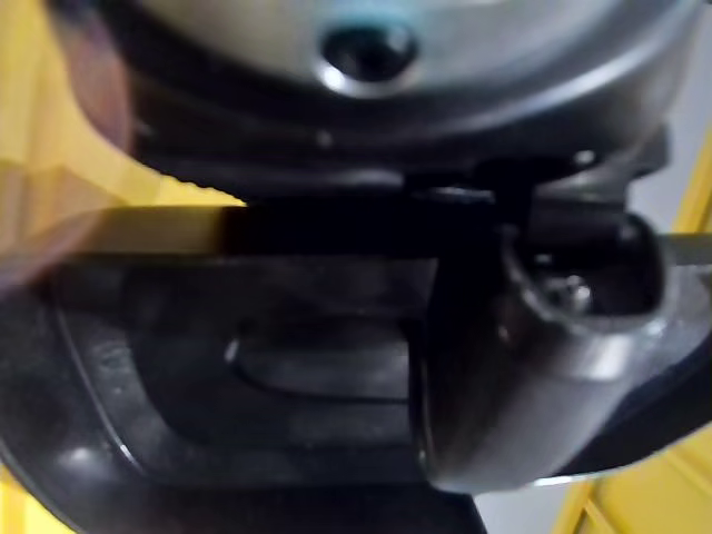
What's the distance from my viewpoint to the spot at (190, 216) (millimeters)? Approximately 91 mm.
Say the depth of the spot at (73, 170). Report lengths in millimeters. It's roughly 146 mm from the lens.
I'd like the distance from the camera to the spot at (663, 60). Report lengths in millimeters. Looks like 41 mm.
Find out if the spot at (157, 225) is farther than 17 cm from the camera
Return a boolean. False
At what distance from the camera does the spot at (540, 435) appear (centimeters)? That's 5.8 cm.
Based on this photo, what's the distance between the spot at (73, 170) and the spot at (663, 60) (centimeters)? Roughly 20.0 cm in a straight line.
